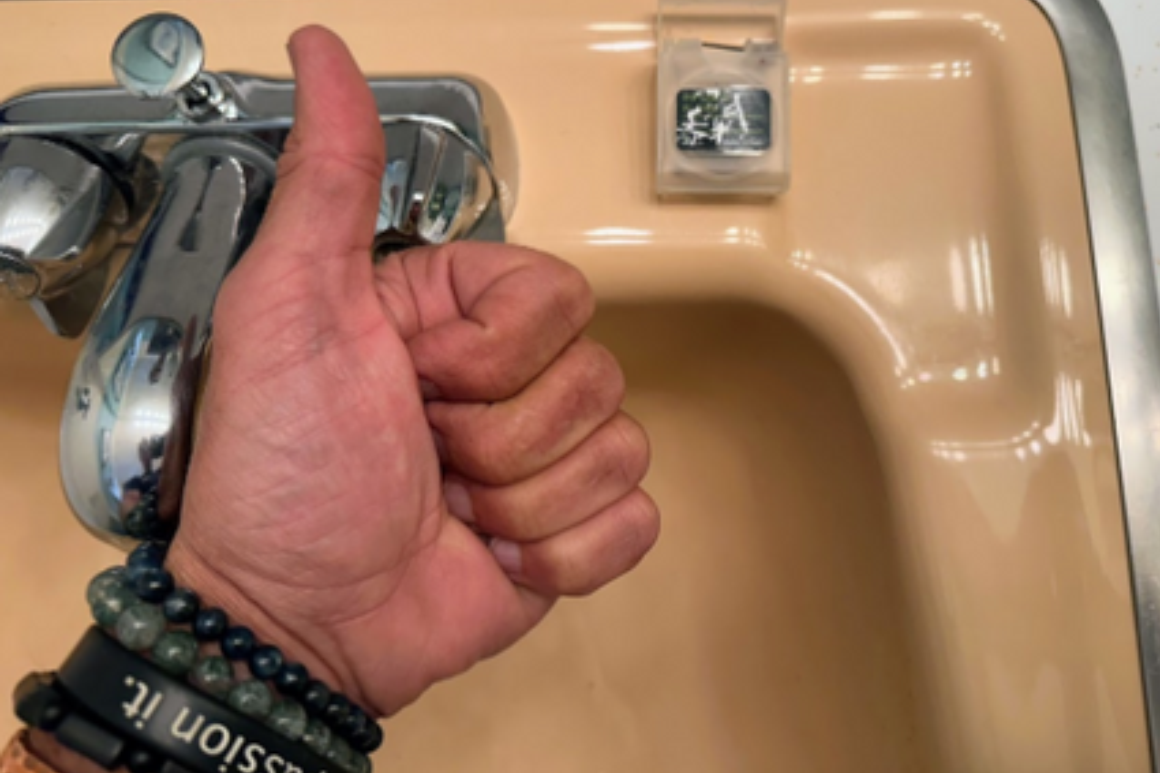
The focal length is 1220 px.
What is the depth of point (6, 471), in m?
0.415
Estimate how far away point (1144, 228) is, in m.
0.363
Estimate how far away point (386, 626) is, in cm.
34.0
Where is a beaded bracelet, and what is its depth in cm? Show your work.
Location: (178, 654)
Edges: (99, 574), (375, 749)
Span in pixels = sqrt((375 - 99)^2 + (749 - 574)^2) = 327 px
Real span ≈ 7.8 cm
Distance = focal length * real span / span in pixels = 1220 * 7.8 / 327 = 29.1 cm
